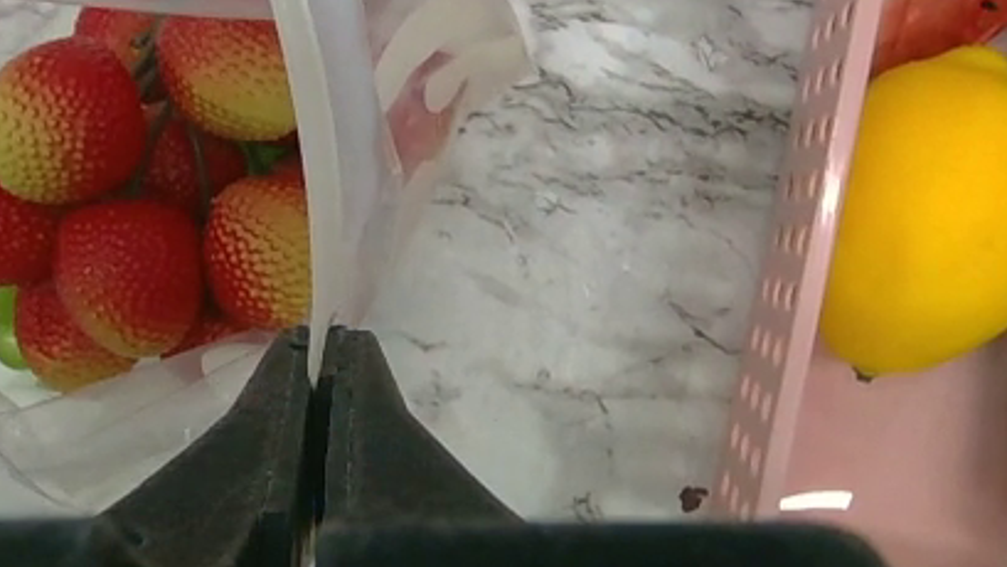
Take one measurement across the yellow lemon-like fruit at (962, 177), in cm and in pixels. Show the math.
Actual size ≈ 8.4 cm
Edges: (931, 365), (985, 49)
Apparent size = √((985 − 931)² + (365 − 49)²) = 321 px
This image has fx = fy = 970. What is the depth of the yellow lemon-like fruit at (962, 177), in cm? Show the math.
Depth = focal length × actual size ÷ apparent size = 970 × 8.4 ÷ 321 = 25.4 cm
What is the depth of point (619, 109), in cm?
30.9
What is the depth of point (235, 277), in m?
0.226
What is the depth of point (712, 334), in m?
0.306
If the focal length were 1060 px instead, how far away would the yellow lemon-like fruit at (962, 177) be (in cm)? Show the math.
Depth = focal length × actual size ÷ apparent size = 1060 × 8.4 ÷ 321 = 27.7 cm
